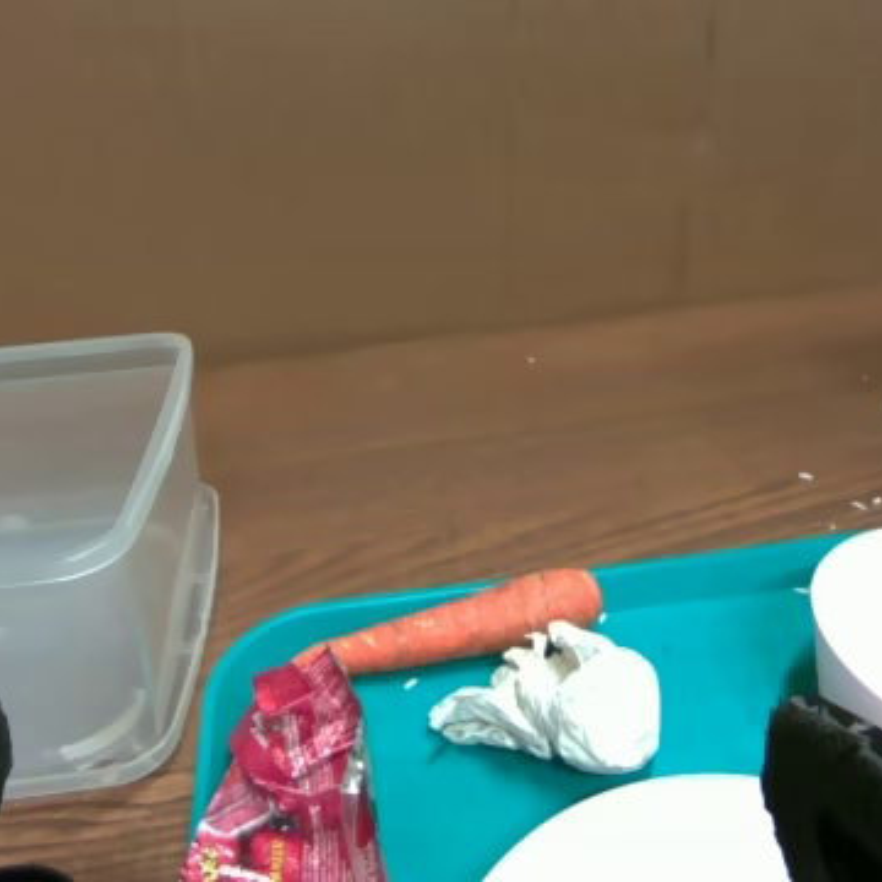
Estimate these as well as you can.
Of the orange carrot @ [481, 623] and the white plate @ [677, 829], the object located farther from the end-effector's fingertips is the orange carrot.
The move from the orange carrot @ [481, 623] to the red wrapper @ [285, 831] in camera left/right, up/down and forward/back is 6.9 cm left, 4.8 cm down and 7.2 cm back.
